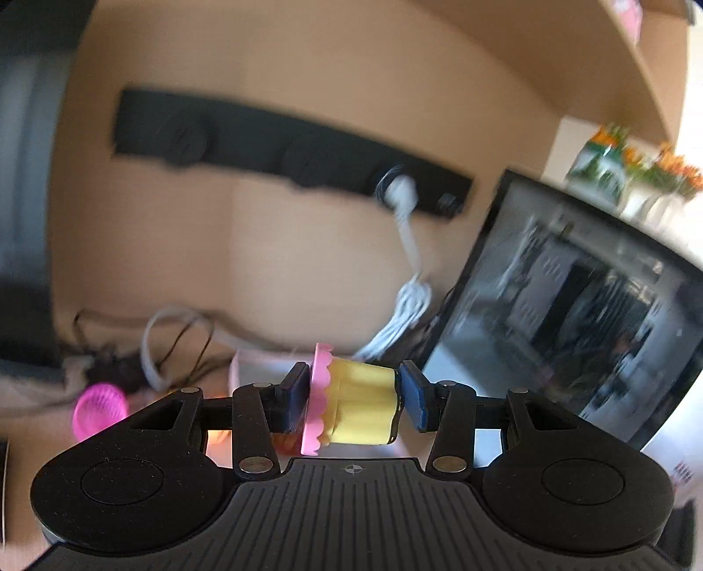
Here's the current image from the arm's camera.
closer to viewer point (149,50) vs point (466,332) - Point (149,50).
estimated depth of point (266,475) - 5.8 cm.
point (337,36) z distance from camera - 30.7 cm.
